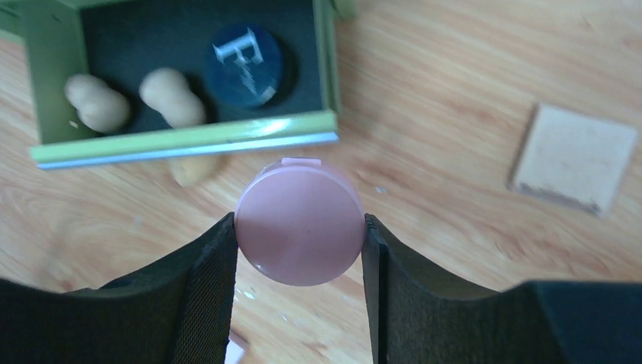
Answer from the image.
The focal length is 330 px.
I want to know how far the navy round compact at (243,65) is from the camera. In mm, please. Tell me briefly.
About 251 mm.

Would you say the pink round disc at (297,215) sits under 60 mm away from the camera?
No

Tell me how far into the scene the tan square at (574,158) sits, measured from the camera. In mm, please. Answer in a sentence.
The depth is 242 mm.

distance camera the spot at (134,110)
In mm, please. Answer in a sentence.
The camera is 297 mm from the spot at (134,110).

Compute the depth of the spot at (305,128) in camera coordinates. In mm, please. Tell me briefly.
About 217 mm.

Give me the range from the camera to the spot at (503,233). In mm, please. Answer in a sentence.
It's 262 mm away.

